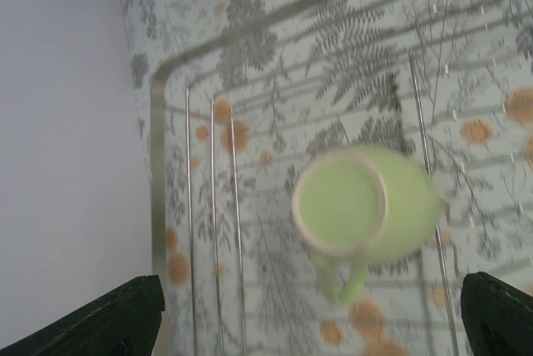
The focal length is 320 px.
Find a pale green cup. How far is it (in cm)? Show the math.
Position in the image: (366, 205)
Edge pixels: (314, 158), (396, 260)
Span in the image = √((396 - 314)² + (260 - 158)²) = 131 px
Actual span ≈ 7.4 cm
Distance = focal length × actual span / span in the image = 320 × 7.4 / 131 = 18.1 cm
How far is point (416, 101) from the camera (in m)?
0.29
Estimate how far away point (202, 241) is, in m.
0.39
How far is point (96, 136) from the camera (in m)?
0.40
